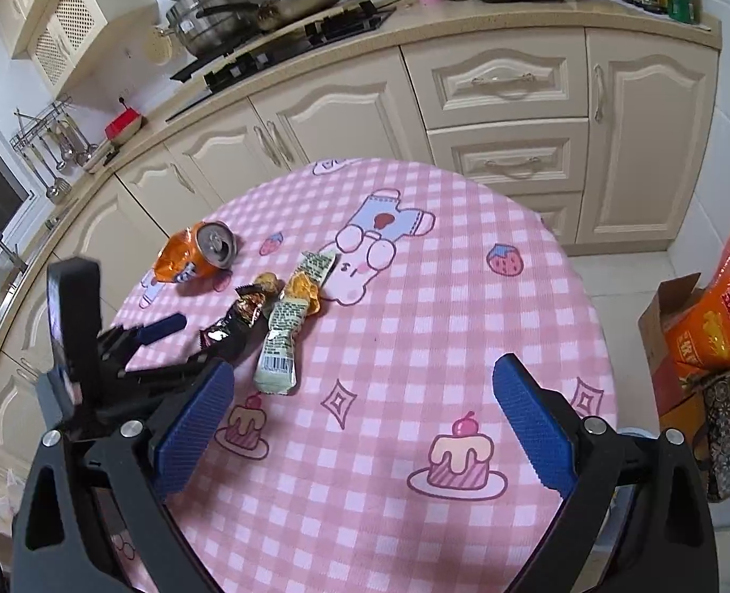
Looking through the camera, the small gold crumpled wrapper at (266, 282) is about 10.9 in away.
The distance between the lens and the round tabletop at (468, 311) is 8.4 in.
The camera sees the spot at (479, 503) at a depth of 5.6 in.
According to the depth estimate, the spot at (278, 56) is 27.5 in from the camera.
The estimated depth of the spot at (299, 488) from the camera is 7.1 in.
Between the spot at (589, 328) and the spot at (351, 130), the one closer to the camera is the spot at (589, 328).
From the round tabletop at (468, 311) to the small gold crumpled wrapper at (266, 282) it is 6.7 in.
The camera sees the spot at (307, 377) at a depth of 8.9 in.
